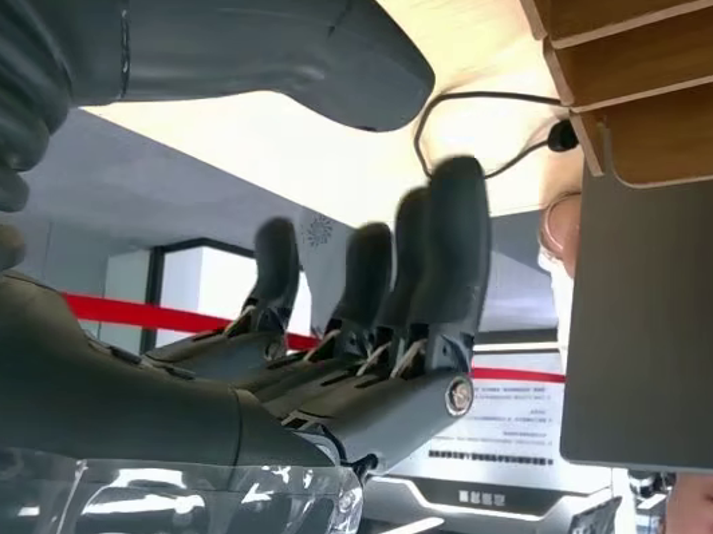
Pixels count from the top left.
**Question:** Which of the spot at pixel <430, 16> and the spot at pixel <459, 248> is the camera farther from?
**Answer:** The spot at pixel <430, 16>

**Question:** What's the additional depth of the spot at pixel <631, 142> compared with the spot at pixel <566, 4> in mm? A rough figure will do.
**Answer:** 28mm

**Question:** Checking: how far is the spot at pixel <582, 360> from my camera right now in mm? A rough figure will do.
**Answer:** 247mm

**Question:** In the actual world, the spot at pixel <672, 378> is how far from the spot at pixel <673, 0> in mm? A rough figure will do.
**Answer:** 147mm

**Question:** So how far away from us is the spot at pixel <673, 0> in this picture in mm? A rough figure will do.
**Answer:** 147mm

